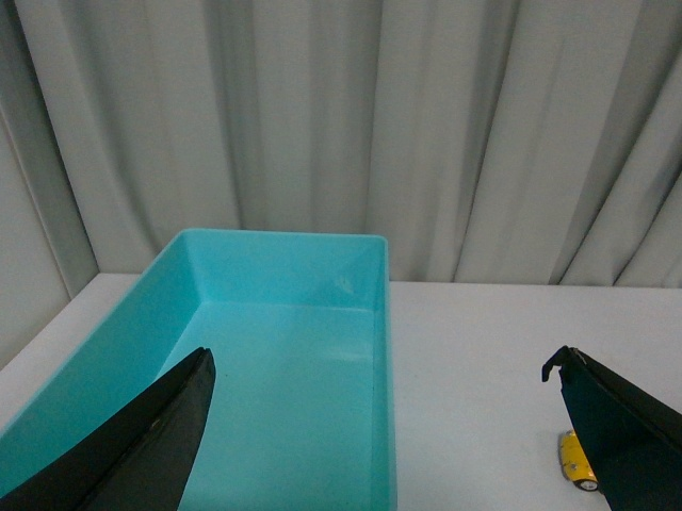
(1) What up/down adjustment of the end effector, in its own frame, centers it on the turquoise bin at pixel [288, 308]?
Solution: down 0.247 metres
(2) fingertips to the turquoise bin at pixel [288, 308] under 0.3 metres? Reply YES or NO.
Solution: NO
